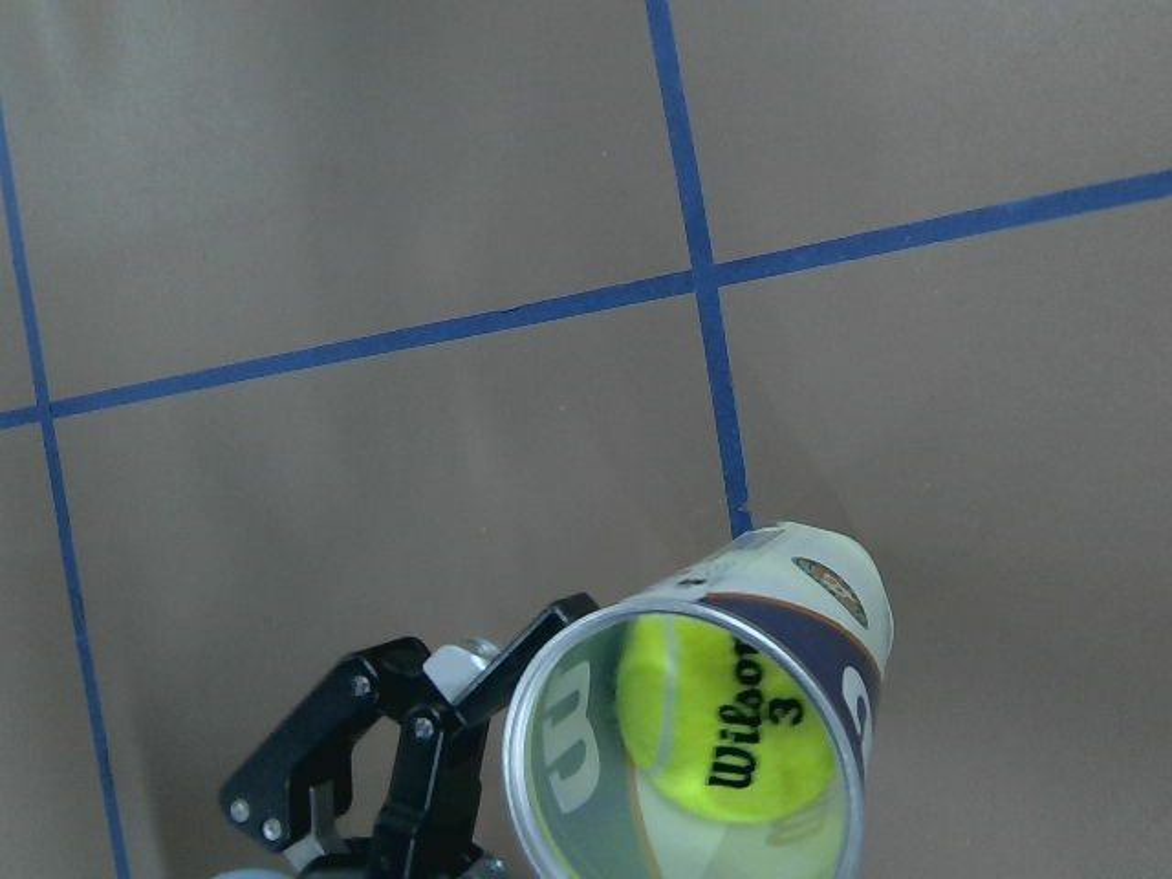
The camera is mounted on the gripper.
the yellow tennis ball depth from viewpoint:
8 inches
